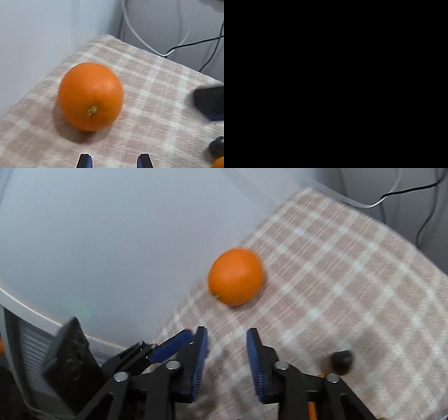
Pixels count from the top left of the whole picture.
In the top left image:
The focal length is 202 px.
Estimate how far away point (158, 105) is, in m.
0.26
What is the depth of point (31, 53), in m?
0.21
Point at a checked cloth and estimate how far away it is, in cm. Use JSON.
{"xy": [40, 159], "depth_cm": 17.3}
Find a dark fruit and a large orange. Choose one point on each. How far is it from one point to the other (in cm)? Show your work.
Dark fruit: pixel (219, 147), depth ≈ 20.8 cm
Large orange: pixel (89, 96), depth ≈ 17.5 cm
Offset in the image plane ≈ 15.3 cm
Depth offset = 20.8 − 17.5 = 3.3 cm
Distance = √(offset in the image plane² + depth offset²) = √(15.3² + 3.3²) = 15.7 cm
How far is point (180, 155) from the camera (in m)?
0.21
